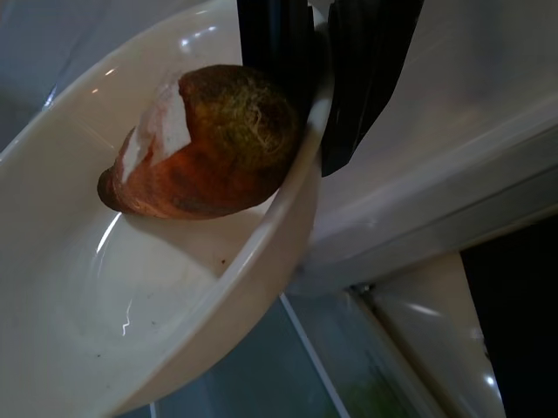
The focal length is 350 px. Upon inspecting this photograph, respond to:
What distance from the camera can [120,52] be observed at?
144 millimetres

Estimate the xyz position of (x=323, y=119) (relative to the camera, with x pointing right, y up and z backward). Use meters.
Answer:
(0.009, 0.019, -0.070)

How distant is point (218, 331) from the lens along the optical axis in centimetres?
7.1

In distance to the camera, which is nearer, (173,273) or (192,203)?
(192,203)

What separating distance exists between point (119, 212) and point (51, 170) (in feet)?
0.113

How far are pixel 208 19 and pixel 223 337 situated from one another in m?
0.114

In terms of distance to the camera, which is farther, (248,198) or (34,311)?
(34,311)

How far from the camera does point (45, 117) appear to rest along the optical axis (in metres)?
0.146

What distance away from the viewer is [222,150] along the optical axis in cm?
6.2

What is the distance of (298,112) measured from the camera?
0.233 ft

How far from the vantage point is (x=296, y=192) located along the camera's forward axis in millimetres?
68

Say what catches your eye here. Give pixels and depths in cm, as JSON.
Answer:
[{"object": "white bowl", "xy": [140, 297], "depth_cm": 14.0}, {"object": "reddish-brown sweet potato", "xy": [209, 140], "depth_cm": 6.1}]

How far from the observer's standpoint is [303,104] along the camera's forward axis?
7.3 centimetres

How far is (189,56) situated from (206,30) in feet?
0.046

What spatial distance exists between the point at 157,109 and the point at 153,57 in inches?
3.68

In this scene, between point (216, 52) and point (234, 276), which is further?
point (216, 52)

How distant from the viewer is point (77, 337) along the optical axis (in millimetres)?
134

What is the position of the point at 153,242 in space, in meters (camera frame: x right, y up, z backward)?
(-0.052, -0.011, -0.146)
